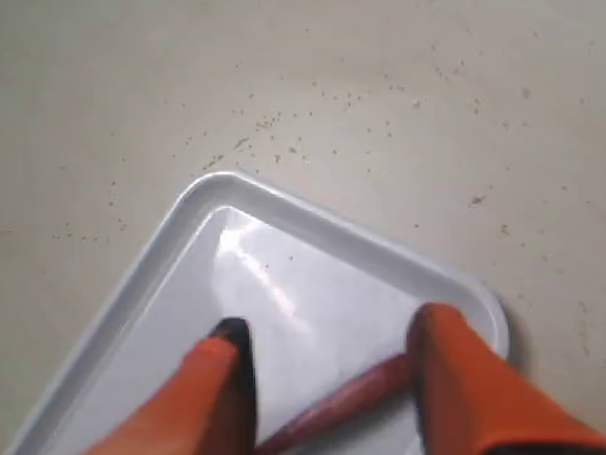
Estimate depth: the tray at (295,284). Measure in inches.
Looks like 11.9 inches.
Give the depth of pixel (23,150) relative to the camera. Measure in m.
Estimated at 0.445 meters.
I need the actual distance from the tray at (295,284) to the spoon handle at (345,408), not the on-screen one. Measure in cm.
That's roughly 7.2 centimeters.
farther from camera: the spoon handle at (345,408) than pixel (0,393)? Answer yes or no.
no
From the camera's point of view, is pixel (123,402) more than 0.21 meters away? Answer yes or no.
yes
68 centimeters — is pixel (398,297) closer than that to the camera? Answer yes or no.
yes
